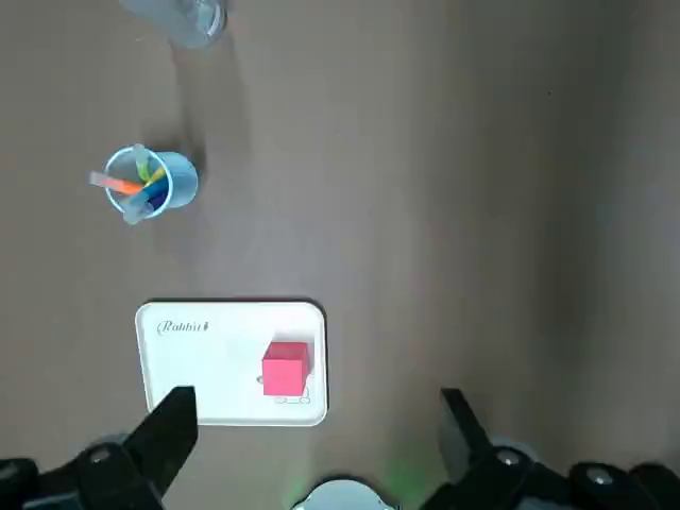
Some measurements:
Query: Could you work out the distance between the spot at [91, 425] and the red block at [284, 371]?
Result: 0.392 metres
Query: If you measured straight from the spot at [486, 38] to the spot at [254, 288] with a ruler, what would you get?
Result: 0.489 metres
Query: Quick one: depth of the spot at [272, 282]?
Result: 0.647 metres
